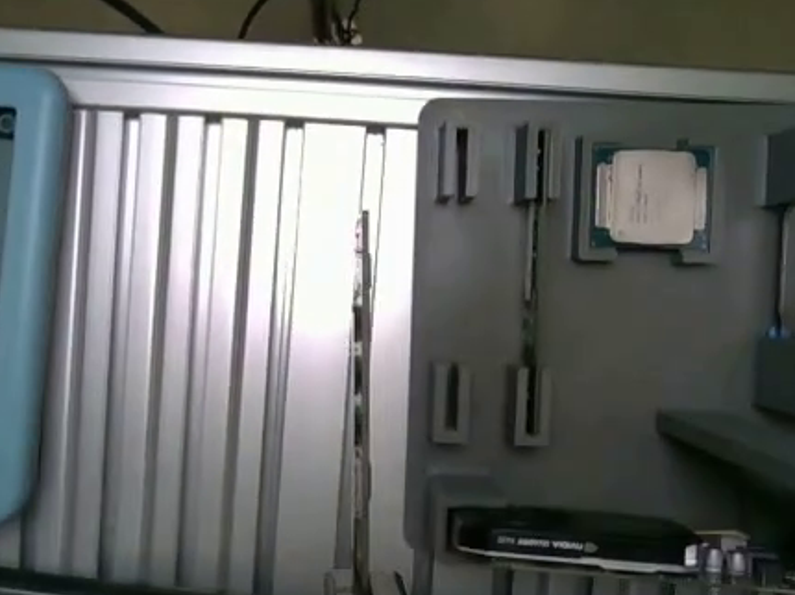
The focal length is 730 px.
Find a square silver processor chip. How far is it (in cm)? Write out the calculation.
Position in the image: (649, 191)
Edge pixels: (596, 198), (707, 198)
Size in pixels = 707 - 596 = 111 px
Actual size: about 5.0 cm
Depth = focal length * actual size / size in pixels = 730 * 5.0 / 111 = 32.9 cm
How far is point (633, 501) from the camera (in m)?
0.347
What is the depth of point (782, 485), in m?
0.247
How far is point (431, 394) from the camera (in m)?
0.339
